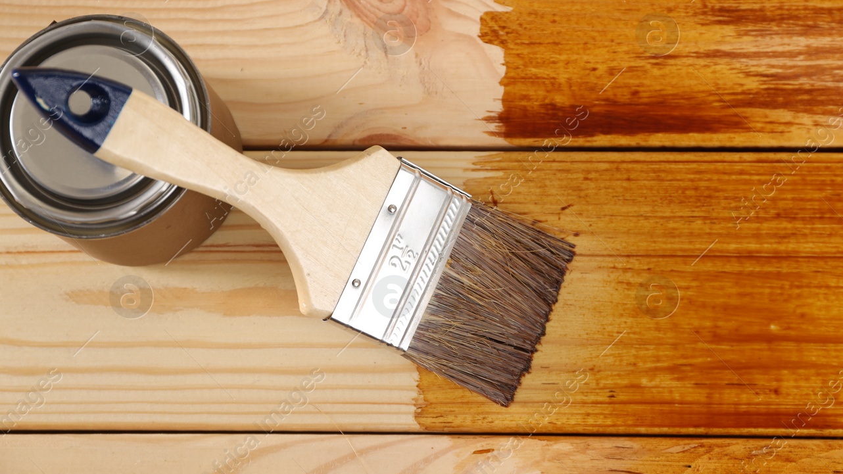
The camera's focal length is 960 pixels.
the metal ferrule depth value = 0.360 metres
the wooden brush handle depth value = 0.336 metres
point [266, 334] depth value = 0.398 metres
